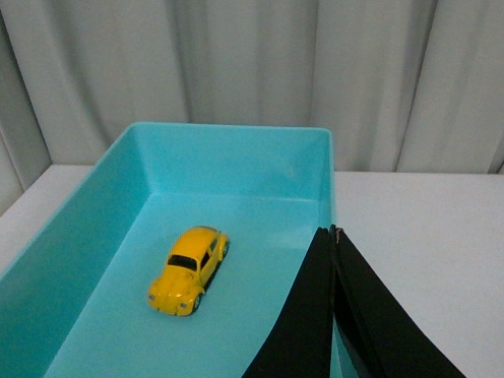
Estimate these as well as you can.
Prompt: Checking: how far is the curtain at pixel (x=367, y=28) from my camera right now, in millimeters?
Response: 456 millimeters.

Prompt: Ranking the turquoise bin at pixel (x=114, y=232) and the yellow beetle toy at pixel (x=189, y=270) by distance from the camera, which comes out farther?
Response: The turquoise bin.

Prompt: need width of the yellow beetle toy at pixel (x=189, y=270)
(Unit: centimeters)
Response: 4.5 centimeters.

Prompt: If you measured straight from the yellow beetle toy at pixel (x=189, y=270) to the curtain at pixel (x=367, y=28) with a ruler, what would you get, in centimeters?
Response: 31.7 centimeters.

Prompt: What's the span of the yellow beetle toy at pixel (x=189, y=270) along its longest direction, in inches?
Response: 3.6 inches.

